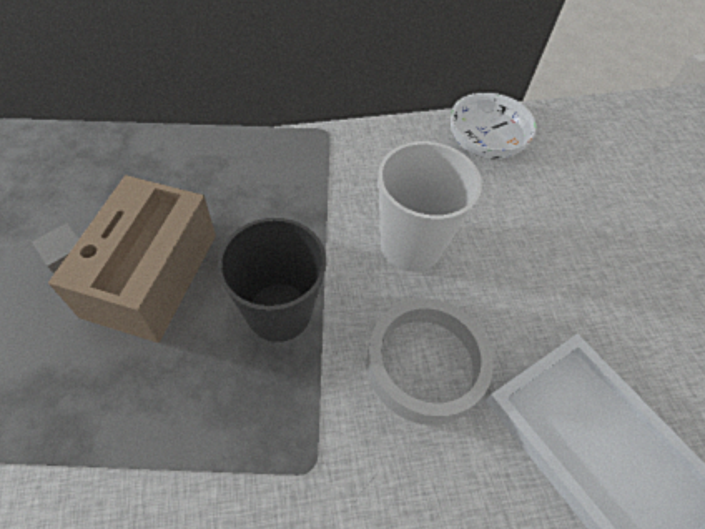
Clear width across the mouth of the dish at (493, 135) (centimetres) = 9 cm
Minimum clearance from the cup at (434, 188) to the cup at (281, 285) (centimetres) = 6 cm
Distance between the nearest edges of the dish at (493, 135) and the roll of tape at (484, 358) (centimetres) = 19 cm
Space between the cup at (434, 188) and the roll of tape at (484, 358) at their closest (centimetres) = 4 cm
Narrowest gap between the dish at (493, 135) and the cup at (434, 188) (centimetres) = 10 cm
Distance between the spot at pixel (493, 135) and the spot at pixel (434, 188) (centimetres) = 15 cm
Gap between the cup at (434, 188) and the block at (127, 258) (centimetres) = 15 cm
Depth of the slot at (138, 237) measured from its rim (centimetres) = 2 cm
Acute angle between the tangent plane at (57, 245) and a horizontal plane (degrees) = 0 deg
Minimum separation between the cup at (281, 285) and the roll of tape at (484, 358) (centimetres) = 5 cm
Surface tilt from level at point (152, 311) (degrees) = 90 deg
